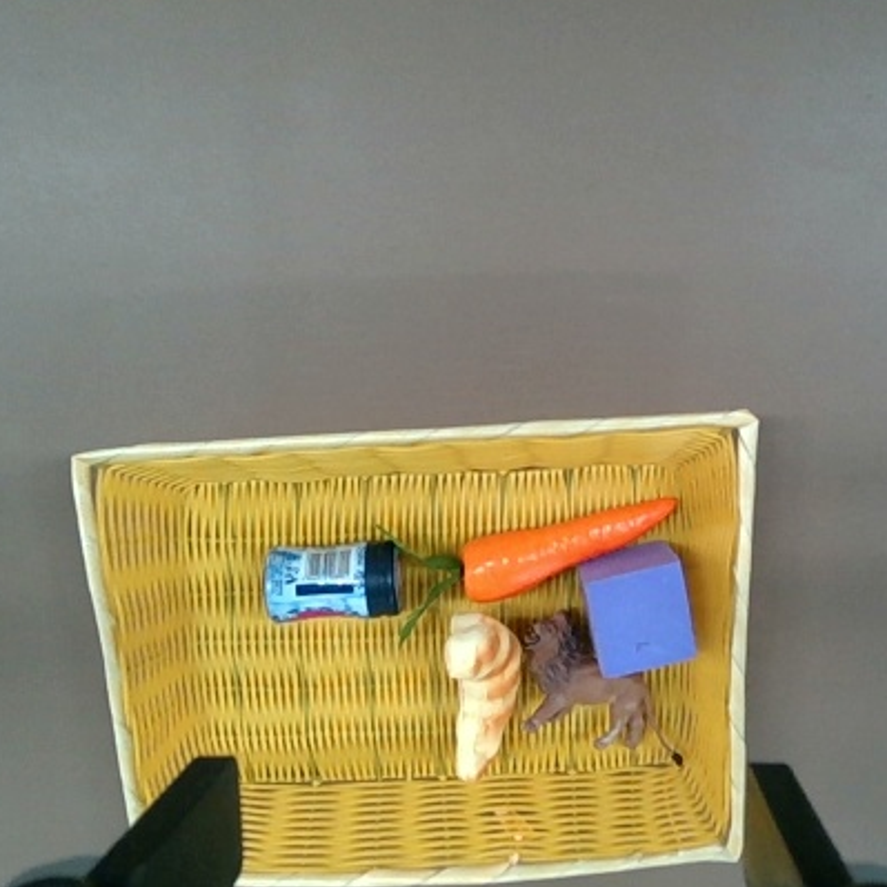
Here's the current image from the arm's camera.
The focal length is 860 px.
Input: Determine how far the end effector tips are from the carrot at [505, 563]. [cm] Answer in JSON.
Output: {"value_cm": 36.7}
